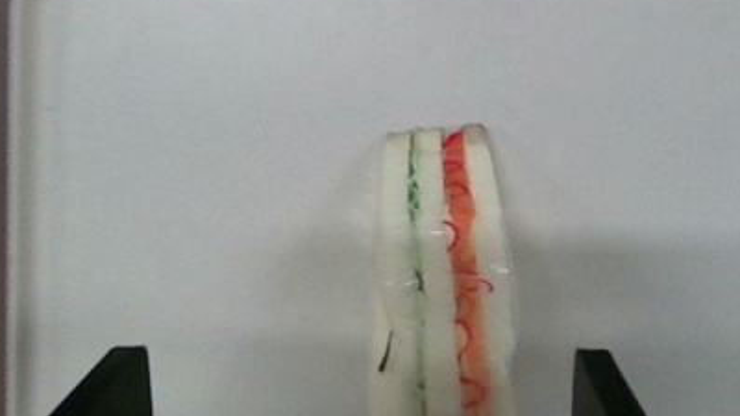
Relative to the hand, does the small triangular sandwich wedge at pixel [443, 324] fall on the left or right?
right

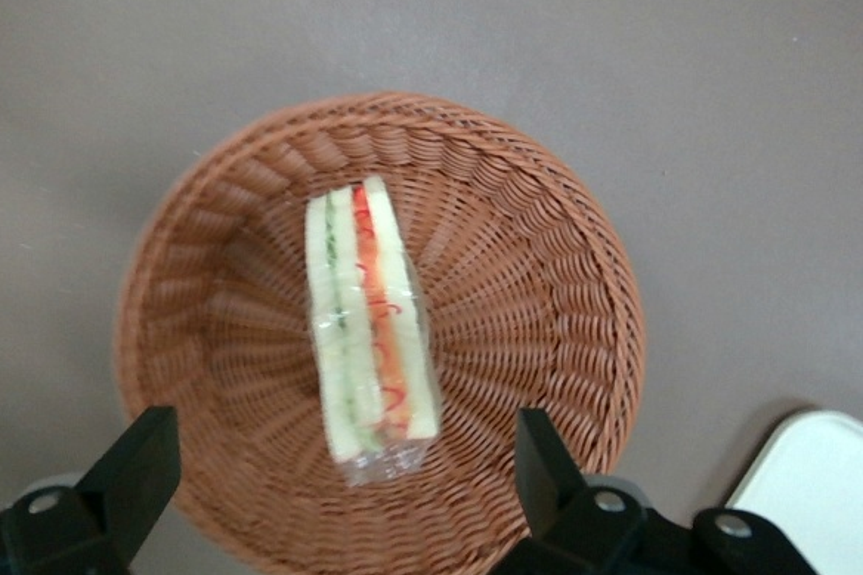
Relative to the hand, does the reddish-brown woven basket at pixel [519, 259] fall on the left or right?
right

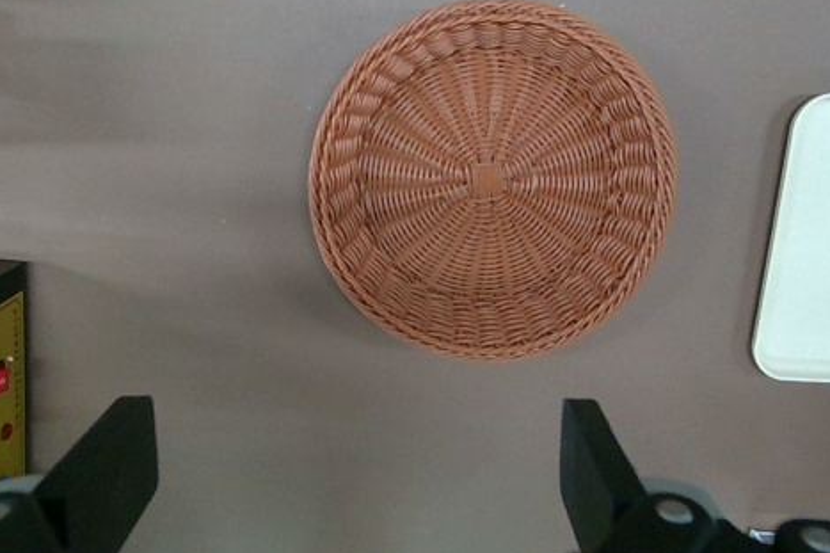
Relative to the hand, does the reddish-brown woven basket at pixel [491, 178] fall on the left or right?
right

